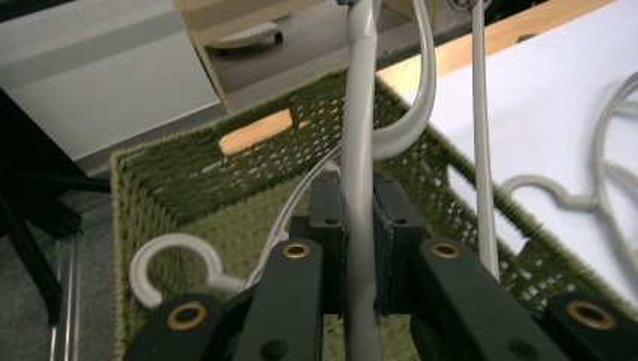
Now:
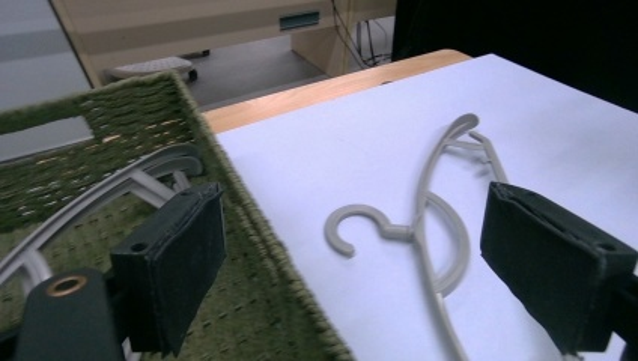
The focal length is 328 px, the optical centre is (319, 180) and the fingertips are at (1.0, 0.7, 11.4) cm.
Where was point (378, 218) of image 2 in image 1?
[554, 189]
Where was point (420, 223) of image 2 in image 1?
[603, 193]
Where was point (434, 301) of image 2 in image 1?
[632, 269]
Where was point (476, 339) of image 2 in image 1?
out of view
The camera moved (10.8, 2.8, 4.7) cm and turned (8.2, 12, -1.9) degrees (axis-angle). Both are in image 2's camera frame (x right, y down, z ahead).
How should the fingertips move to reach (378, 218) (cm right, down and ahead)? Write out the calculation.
In image 1: (554, 189)
Lens distortion: small
Corrected for the turn = (554, 189) rotated by (-8.2, -12, 1.9) degrees = (464, 239)
Shift in x = 464 - 378 = 86 px
Pixels from centre = 464 - 319 = 145 px
Depth = (focal length · move right - pixels from centre · move ahead) / shift = (328 · 10.8 - 145 · 4.7) / 86 = (3542.4 - 681.5) / 86 = 2860.9 / 86 = 33.3 cm
Right of the camera = (x - centre x) · depth / focal length = (378 - 319) · 33.3 / 328 = 6.0 cm
Down from the camera = (y - centre y) · depth / focal length = (218 - 180) · 33.3 / 328 = 3.9 cm
Offset = (right, down, depth) - fingertips = (6.0, 3.9, 33.3) - (1.0, 0.7, 11.4) = (5.0, 3.2, 21.9) cm
Between the fingers? no
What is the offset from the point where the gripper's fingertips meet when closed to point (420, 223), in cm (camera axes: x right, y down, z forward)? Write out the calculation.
In image 1: (603, 193)
Lens distortion: small
Corrected for the turn = (603, 193) rotated by (-8.2, -12, 1.9) degrees = (502, 243)
Shift in x = 502 - 420 = 82 px
Pixels from centre = 502 - 319 = 183 px
Depth = (focal length · move right - pixels from centre · move ahead) / shift = (328 · 10.8 - 183 · 4.7) / 82 = (3542.4 - 860.1) / 82 = 2682.3 / 82 = 32.7 cm
Right of the camera = (x - centre x) · depth / focal length = (420 - 319) · 32.7 / 328 = 10.1 cm
Down from the camera = (y - centre y) · depth / focal length = (223 - 180) · 32.7 / 328 = 4.3 cm
Offset = (right, down, depth) - fingertips = (10.1, 4.3, 32.7) - (1.0, 0.7, 11.4) = (9.1, 3.6, 21.3) cm
Between the fingers? no
